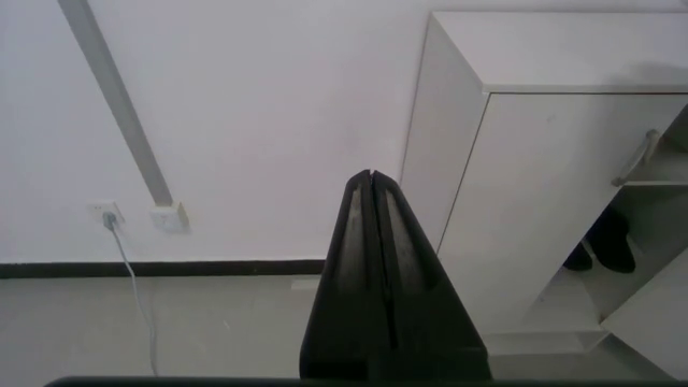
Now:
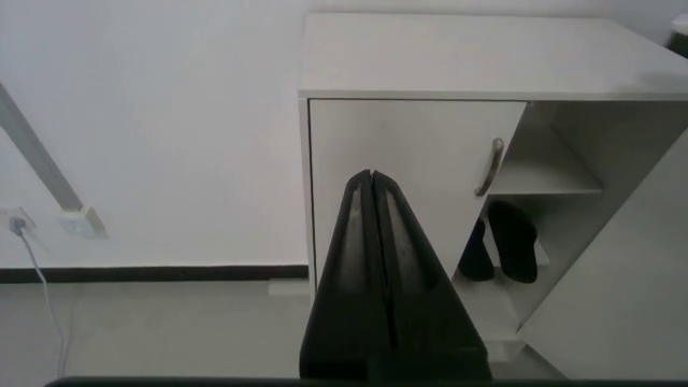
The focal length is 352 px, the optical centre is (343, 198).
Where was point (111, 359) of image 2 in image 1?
[197, 349]
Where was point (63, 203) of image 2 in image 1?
[157, 199]
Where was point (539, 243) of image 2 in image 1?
[629, 236]
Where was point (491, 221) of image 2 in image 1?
hidden
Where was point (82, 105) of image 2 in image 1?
[193, 104]
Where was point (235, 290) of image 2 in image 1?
[308, 284]
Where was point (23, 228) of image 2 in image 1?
[114, 223]
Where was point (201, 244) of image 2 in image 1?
[280, 238]
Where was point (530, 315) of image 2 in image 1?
[618, 306]
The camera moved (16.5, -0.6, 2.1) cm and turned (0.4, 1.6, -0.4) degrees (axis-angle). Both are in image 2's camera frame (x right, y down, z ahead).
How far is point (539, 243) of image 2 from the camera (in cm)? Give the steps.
Match in image 1: (629, 236)
Lens distortion: small
Without the rotation = (629, 236) rotated by (-0.4, -1.6, 0.4) degrees = (613, 240)
Parallax in x = 613 - 539 = 74 px
Pixels from centre = 613 - 343 = 270 px
Depth = (focal length · move right - pixels from centre · move ahead) / parallax = (352 · 16.5 - 270 · 2.1) / 74 = (5808 - 567) / 74 = 5241 / 74 = 70.8 cm
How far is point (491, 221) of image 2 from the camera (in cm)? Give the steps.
Match in image 1: hidden, so can't triangulate
Estimated depth ≈ 74.5 cm
